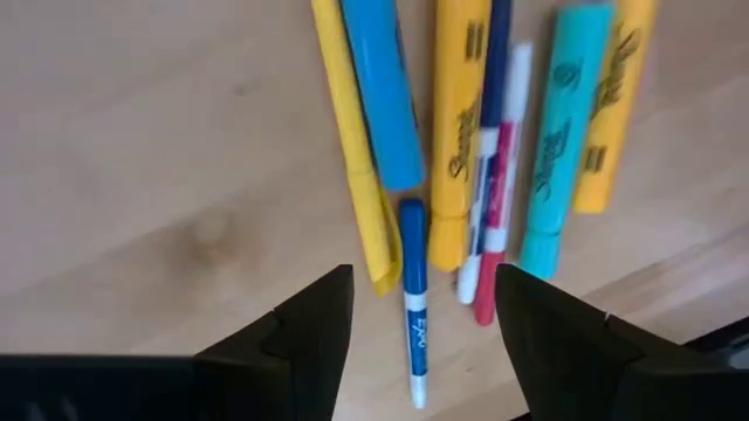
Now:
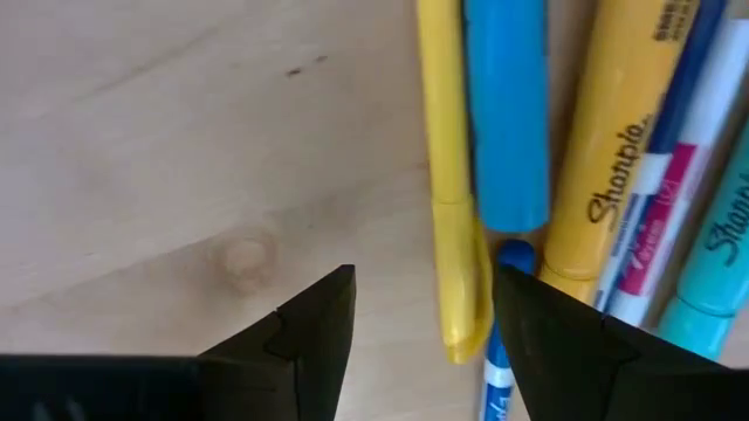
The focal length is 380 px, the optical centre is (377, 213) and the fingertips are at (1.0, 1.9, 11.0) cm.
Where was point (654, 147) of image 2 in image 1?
[485, 125]
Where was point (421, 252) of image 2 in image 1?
[345, 214]
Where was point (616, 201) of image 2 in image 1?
[465, 162]
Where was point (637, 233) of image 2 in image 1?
[488, 184]
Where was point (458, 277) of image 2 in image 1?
[374, 230]
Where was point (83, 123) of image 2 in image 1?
[76, 136]
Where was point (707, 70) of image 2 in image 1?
[508, 73]
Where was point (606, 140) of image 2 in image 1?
[452, 122]
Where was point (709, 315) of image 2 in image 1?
[546, 236]
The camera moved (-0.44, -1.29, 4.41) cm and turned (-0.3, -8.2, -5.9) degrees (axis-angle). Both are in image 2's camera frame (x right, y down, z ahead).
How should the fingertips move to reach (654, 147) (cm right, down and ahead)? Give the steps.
Same point in image 1: (485, 125)
Lens distortion: small
Without the rotation = (485, 125) rotated by (0.3, 8.2, 5.9) degrees = (556, 133)
Parallax in x = 556 - 654 = -98 px
Pixels from centre = 556 - 377 = 179 px
Depth = (focal length × move right - pixels from centre × move ahead) / parallax = (380 × (-0.44) - 179 × 4.41) / (-98) = (-167.2 - 789.39) / (-98) = -956.59 / (-98) = 9.8 cm
Right of the camera = (x - centre x) × depth / focal length = (654 - 377) × 9.8 / 380 = 7.1 cm
Down from the camera = (y - centre y) × depth / focal length = (147 - 213) × 9.8 / 380 = -1.7 cm
Offset = (right, down, depth) - fingertips = (7.1, -1.7, 9.8) - (1.0, 1.9, 11.0) = (6.1, -3.6, -1.2) cm
Would the fingertips close on that exact spot? no
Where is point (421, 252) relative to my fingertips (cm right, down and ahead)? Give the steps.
Same point in image 1: (345, 214)
Lens distortion: small
Without the rotation = (345, 214) rotated by (0.3, 8.2, 5.9) degrees = (400, 212)
Parallax in y = 212 - 252 = -40 px
Pixels from centre = 212 - 213 = -1 px
Depth = (focal length × move down - pixels from centre × move ahead) / parallax = (380 × (-1.29) - (-1) × 4.41) / (-40) = (-490.2 - (-4.41)) / (-40) = -485.79 / (-40) = 12.1 cm
Right of the camera = (x - centre x) × depth / focal length = (421 - 377) × 12.1 / 380 = 1.4 cm
Down from the camera = (y - centre y) × depth / focal length = (252 - 213) × 12.1 / 380 = 1.2 cm
Offset = (right, down, depth) - fingertips = (1.4, 1.2, 12.1) - (1.0, 1.9, 11.0) = (0.4, -0.7, 1.1) cm
Would the fingertips close on that exact spot? maybe
